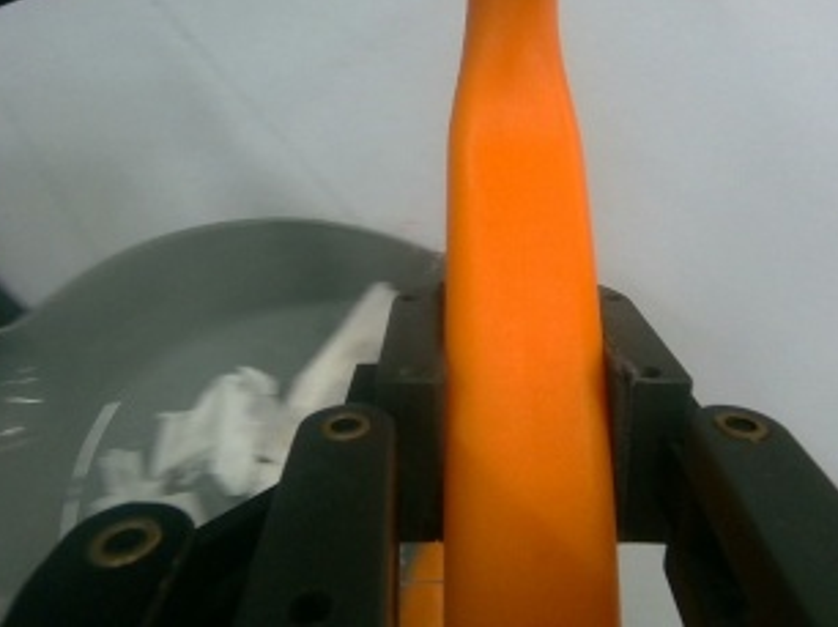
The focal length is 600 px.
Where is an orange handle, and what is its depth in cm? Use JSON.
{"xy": [529, 524], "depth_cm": 7.5}
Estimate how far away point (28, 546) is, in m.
0.18
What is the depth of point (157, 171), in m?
0.26
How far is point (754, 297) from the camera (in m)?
0.22
